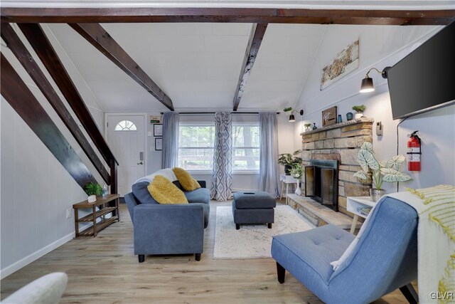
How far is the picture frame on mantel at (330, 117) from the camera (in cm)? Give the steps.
Edge pixels: (329, 107), (329, 125)
Physical size ≈ 30.5 cm
Size in the image = 125 - 107 = 18 px
Focal length ≈ 200 px
Distance = focal length × physical size / size in the image = 200 × 30.5 / 18 = 338.9 cm
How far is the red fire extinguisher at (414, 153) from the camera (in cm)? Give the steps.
Edge pixels: (414, 131), (414, 171)
Physical size ≈ 39.1 cm
Size in the image = 171 - 131 = 40 px
Distance = focal length × physical size / size in the image = 200 × 39.1 / 40 = 195.5 cm
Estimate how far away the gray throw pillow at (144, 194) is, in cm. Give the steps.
Edge pixels: (132, 185), (158, 203)
Physical size ≈ 34.4 cm
Size in the image = √((158 - 132)² + (203 - 185)²) = 32 px
Distance = focal length × physical size / size in the image = 200 × 34.4 / 32 = 215.0 cm
